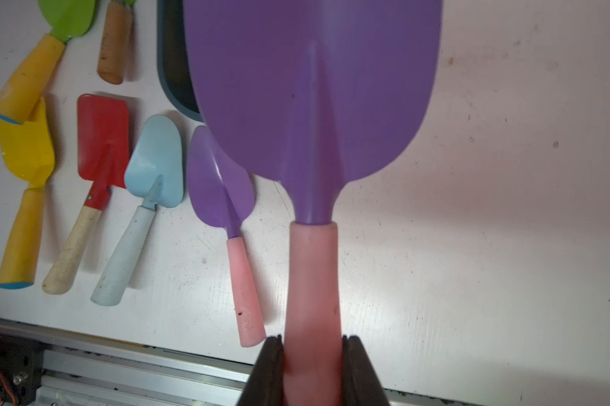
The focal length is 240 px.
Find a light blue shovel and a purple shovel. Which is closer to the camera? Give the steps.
Light blue shovel: at (153, 177), depth: about 27.1 cm
Purple shovel: at (313, 75), depth: about 8.1 cm
Compare the depths: 8.1 < 27.1
Closer to the camera: purple shovel
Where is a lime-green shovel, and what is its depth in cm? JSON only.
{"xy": [67, 15], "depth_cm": 28.0}
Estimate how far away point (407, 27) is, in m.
0.081
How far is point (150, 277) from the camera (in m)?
0.279
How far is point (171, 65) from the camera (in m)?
0.218
